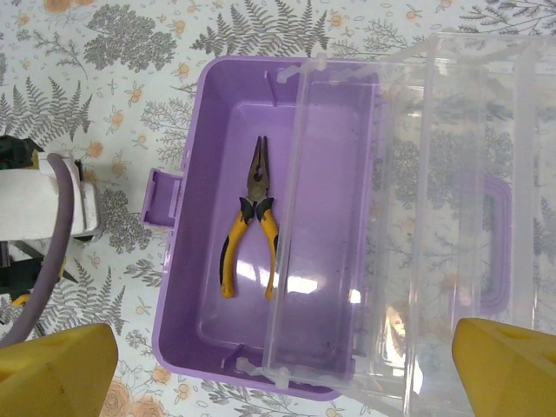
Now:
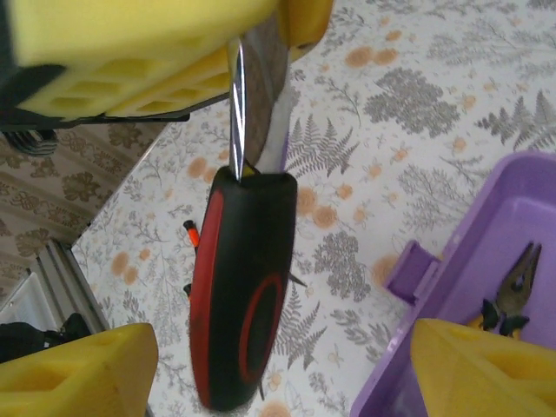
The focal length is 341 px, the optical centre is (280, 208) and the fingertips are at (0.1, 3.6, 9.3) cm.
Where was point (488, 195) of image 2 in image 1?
[201, 104]
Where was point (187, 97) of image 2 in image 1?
out of view
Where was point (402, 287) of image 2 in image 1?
[162, 216]
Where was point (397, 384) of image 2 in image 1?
[200, 296]
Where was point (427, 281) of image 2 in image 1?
[176, 199]
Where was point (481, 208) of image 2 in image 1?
[200, 118]
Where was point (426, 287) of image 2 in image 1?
[177, 206]
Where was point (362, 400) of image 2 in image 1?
[158, 328]
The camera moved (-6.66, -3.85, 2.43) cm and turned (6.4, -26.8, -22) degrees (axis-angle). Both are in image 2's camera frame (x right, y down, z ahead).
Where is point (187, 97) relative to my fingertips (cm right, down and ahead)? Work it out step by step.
Same point in image 1: out of view, so can't triangulate
Depth ≈ 8.5 cm
Right of the camera = (x - centre x) × depth / focal length = (187 - 280) × 8.5 / 341 = -2.3 cm
Down from the camera = (y - centre y) × depth / focal length = (97 - 208) × 8.5 / 341 = -2.8 cm
From the fingertips = (right, down, depth) - fingertips = (-2.3, -2.8, 8.5) - (0.1, 3.6, 9.3) = (-2.4, -6.4, -0.8) cm
Would closing now pinch that exact spot? no
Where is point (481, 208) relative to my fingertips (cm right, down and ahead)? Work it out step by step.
Same point in image 1: (200, 118)
Lens distortion: small
With the camera's turn undone = (200, 118) rotated by (-6.4, 26.8, 22) degrees = (391, 164)
Disparity in x = 391 - 481 = -90 px
Pixels from centre = 391 - 280 = 111 px
Depth = (focal length × move right - pixels from centre × move ahead) / disparity = (341 × (-6.66) - 111 × 2.43) / (-90) = (-2271.06 - 269.73) / (-90) = -2540.79 / (-90) = 28.2 cm
Right of the camera ≈ 16.9 cm
Down from the camera ≈ 0.0 cm
From the fingertips = (right, down, depth) - fingertips = (16.9, 0.0, 28.2) - (0.1, 3.6, 9.3) = (16.8, -3.6, 18.9) cm
Would closing now pinch that exact spot? no
